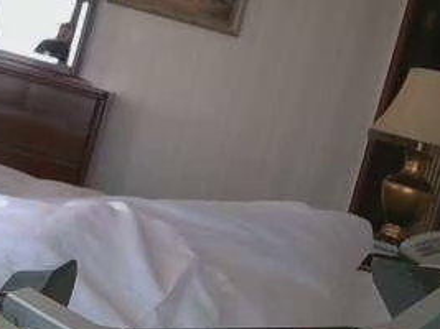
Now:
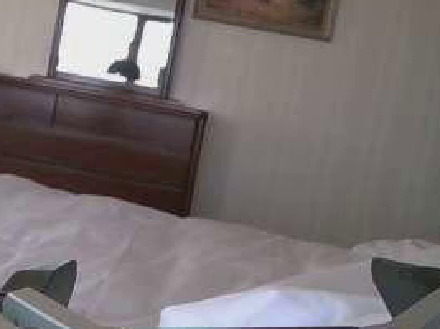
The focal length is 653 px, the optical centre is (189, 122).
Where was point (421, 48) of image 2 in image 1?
[321, 50]
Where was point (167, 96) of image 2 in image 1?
[74, 74]
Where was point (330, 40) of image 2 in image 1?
[237, 35]
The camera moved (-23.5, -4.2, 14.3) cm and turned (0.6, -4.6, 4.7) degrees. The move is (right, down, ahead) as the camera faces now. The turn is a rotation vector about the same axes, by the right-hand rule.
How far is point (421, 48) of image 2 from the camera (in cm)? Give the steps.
Match in image 1: (321, 50)
Lens distortion: small
With the camera's turn undone = (321, 50) rotated by (-0.6, 4.6, -4.7) degrees = (370, 43)
Shift in x = 370 - 421 = -51 px
Pixels from centre = 370 - 189 = 181 px
Depth = (focal length × move right - pixels from centre × move ahead) / shift = (653 × (-23.5) - 181 × 14.3) / (-51) = (-15345.5 - 2588.3) / (-51) = -17933.8 / (-51) = 351.6 cm
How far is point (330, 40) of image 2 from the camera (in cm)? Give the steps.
Match in image 1: (237, 35)
Lens distortion: small
With the camera's turn undone = (237, 35) rotated by (-0.6, 4.6, -4.7) degrees = (283, 35)
Shift in x = 283 - 330 = -47 px
Pixels from centre = 283 - 189 = 94 px
Depth = (focal length × move right - pixels from centre × move ahead) / shift = (653 × (-23.5) - 94 × 14.3) / (-47) = (-15345.5 - 1344.2) / (-47) = -16689.7 / (-47) = 355.1 cm
